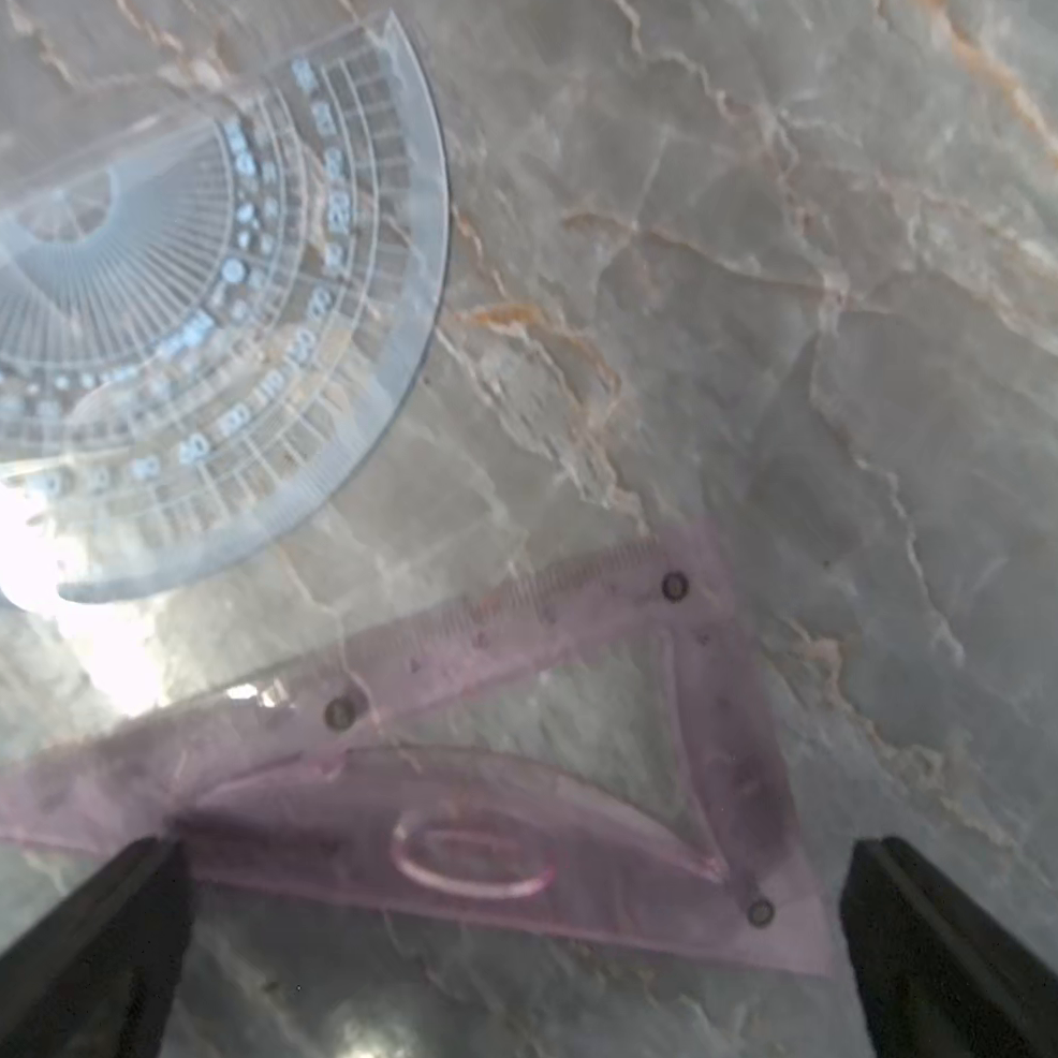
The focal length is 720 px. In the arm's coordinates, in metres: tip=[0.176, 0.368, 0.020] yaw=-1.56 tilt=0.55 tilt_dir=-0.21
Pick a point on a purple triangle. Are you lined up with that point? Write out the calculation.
Purple triangle: at (480, 740)
Where the gripper would land: (504, 853)
Offset right in the picture ~ -0.004 m
Offset up in the picture ~ 0.016 m
Picture right, in the arm's axes = (cos(yaw), sin(yaw)) = (cos(-1.56), sin(-1.56)) = (0.011, -1.000)
Picture up, in the arm's axes = (-sin(yaw), cos(yaw)) = (1.000, 0.011)
Move = offset right * picture right + offset up * picture up = -0.004 * (0.011, -1.000) + 0.016 * (1.000, 0.011) = (0.016, 0.004) m
Target = tip + move = (0.176, 0.368) + (0.016, 0.004) = (0.192, 0.372) m
Distance to move = sqrt(0.016**2 + 0.004**2) = 0.016 m
Lined up (within 0.02 m)? 0.016 < 0.02, so yes
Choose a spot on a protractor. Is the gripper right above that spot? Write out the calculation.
Protractor: at (77, 327)
Where the gripper would land: (504, 853)
Offset right in the picture ~ -0.060 m
Offset up in the picture ~ 0.070 m
Picture right, in the arm's axes = (cos(yaw), sin(yaw)) = (cos(-1.56), sin(-1.56)) = (0.011, -1.000)
Picture up, in the arm's axes = (-sin(yaw), cos(yaw)) = (1.000, 0.011)
Move = offset right * picture right + offset up * picture up = -0.060 * (0.011, -1.000) + 0.070 * (1.000, 0.011) = (0.069, 0.061) m
Target = tip + move = (0.176, 0.368) + (0.069, 0.061) = (0.245, 0.429) m
Distance to move = sqrt(0.069**2 + 0.061**2) = 0.092 m
Lined up (within 0.02 m)? 0.092 >= 0.02, so no
